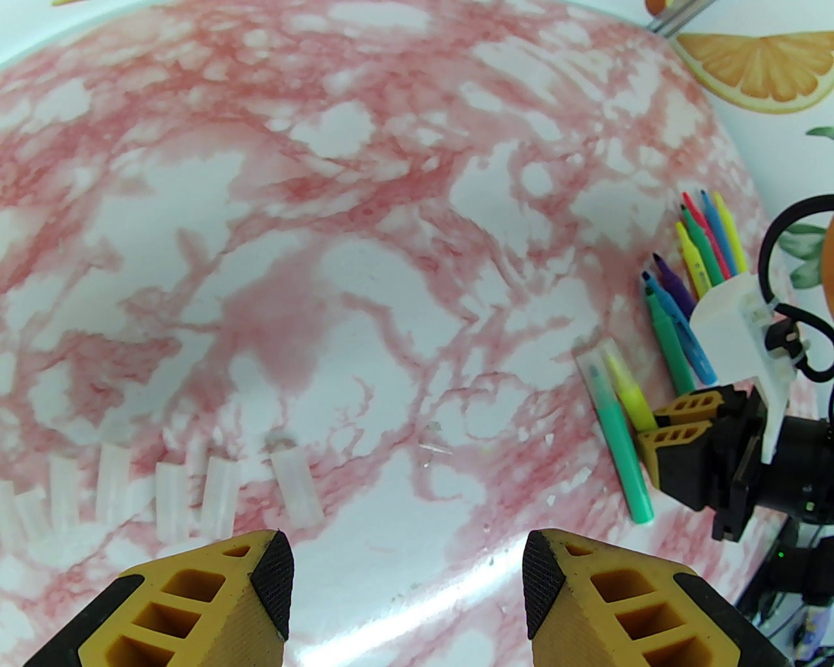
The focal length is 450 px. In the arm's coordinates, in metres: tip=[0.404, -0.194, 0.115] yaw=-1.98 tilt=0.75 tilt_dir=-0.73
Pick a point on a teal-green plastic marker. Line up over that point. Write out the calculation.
Teal-green plastic marker: at (612, 420)
Where the gripper would land: (314, 488)
Offset right in the picture ~ 0.178 m
Offset up in the picture ~ 0.028 m
Picture right, in the arm's axes = (cos(yaw), sin(yaw)) = (cos(-1.98), sin(-1.98)) = (-0.398, -0.917)
Picture up, in the arm's axes = (-sin(yaw), cos(yaw)) = (0.917, -0.398)
Move = offset right * picture right + offset up * picture up = 0.178 * (-0.398, -0.917) + 0.028 * (0.917, -0.398) = (-0.045, -0.174) m
New position = tip + move = (0.404, -0.194) + (-0.045, -0.174) = (0.359, -0.368) m
Distance to move = sqrt((-0.045)**2 + (-0.174)**2) = 0.180 m
Lined up before the move (within 0.02 m)? 0.180 >= 0.02, so no
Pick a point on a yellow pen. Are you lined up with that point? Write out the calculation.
Yellow pen: at (627, 387)
Where the gripper would land: (314, 488)
Offset right in the picture ~ 0.193 m
Offset up in the picture ~ 0.049 m
Picture right, in the arm's axes = (cos(yaw), sin(yaw)) = (cos(-1.98), sin(-1.98)) = (-0.398, -0.917)
Picture up, in the arm's axes = (-sin(yaw), cos(yaw)) = (0.917, -0.398)
Move = offset right * picture right + offset up * picture up = 0.193 * (-0.398, -0.917) + 0.049 * (0.917, -0.398) = (-0.032, -0.196) m
New position = tip + move = (0.404, -0.194) + (-0.032, -0.196) = (0.372, -0.390) m
Distance to move = sqrt((-0.032)**2 + (-0.196)**2) = 0.199 m
Lined up (within 0.02 m)? 0.199 >= 0.02, so no
